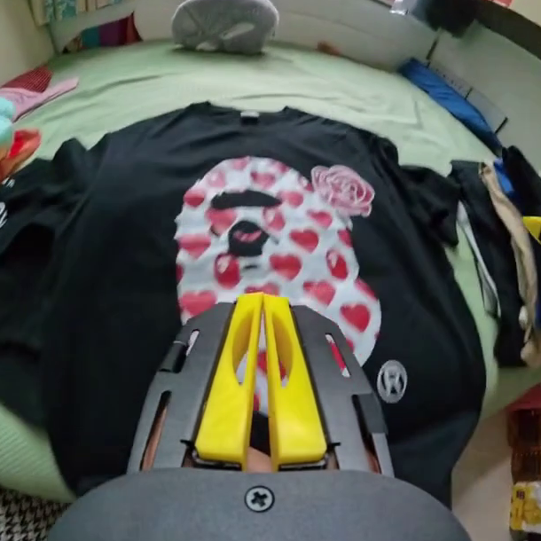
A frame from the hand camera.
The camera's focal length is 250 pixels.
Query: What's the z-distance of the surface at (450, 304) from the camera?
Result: 31.2 centimeters
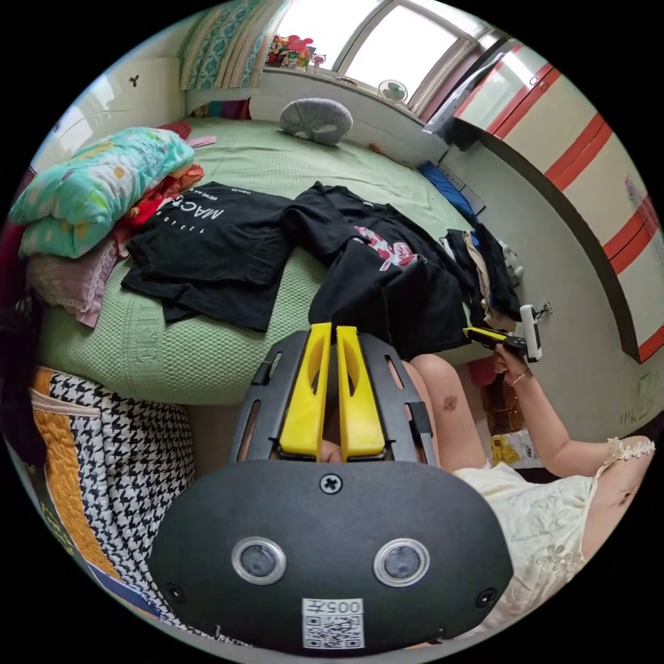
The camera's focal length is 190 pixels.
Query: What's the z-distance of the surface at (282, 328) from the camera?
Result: 33.2 centimeters
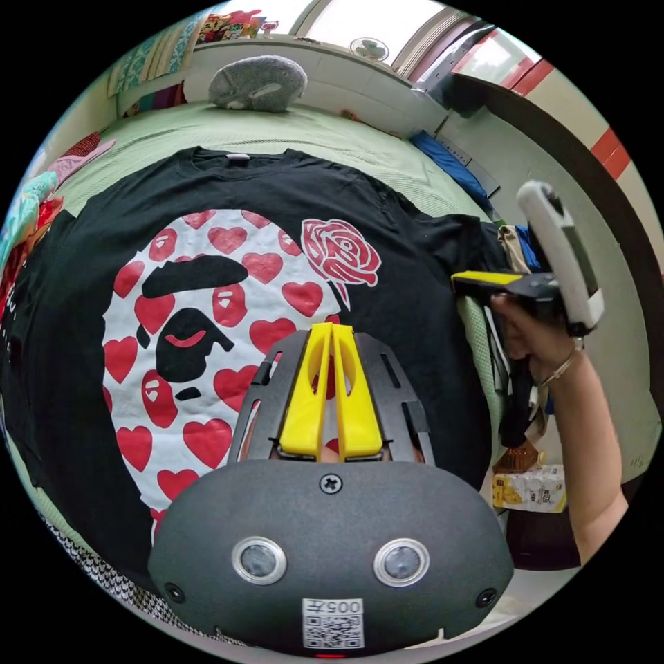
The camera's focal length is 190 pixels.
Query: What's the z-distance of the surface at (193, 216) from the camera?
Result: 15.6 centimeters
